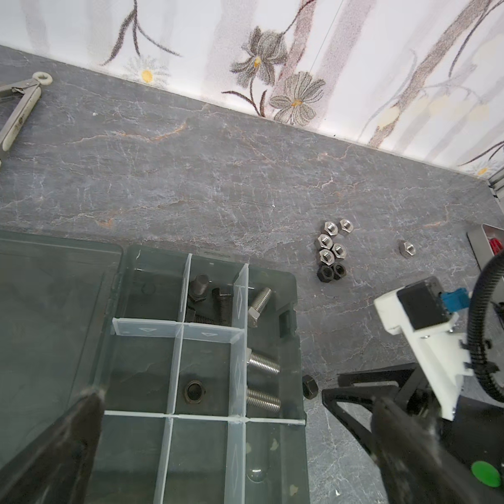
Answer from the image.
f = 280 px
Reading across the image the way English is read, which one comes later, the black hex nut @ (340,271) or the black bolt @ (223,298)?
The black hex nut

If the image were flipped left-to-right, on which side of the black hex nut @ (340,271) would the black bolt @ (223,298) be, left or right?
Right

